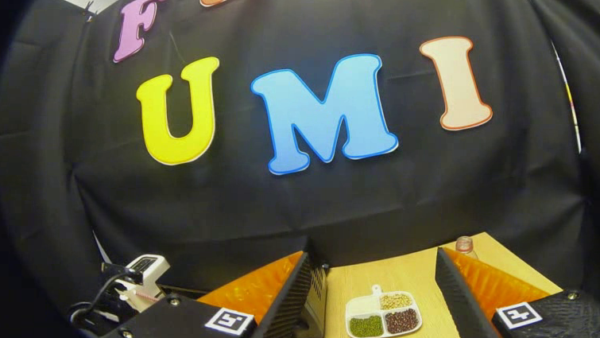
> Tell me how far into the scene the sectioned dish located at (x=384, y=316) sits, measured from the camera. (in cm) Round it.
43 cm
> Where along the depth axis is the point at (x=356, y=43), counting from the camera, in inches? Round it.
23 in
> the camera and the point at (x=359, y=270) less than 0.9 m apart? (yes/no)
Yes
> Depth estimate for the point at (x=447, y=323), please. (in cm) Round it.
36 cm
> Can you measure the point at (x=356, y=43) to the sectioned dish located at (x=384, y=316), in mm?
757 mm
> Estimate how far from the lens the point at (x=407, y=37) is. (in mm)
569 mm
